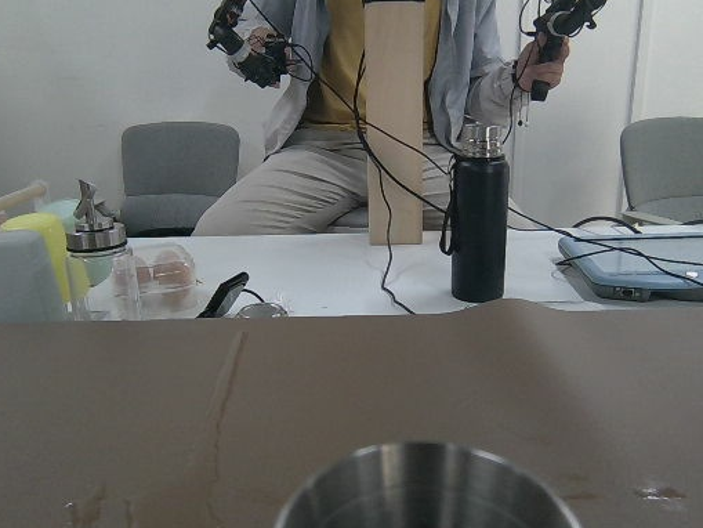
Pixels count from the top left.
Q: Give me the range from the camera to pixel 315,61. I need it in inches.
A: The z-distance from the camera to pixel 315,61 is 57.1 inches.
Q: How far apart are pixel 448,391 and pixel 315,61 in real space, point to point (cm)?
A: Between pixel 448,391 and pixel 315,61, the distance is 118.4 centimetres.
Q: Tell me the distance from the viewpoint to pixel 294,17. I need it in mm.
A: The camera sees pixel 294,17 at a depth of 1448 millimetres.
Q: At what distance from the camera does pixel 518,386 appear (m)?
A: From the viewpoint of this photo, pixel 518,386 is 0.405 metres away.
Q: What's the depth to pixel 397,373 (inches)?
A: Measured from the camera, pixel 397,373 is 16.8 inches away.
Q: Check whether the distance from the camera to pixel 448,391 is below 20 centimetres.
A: No
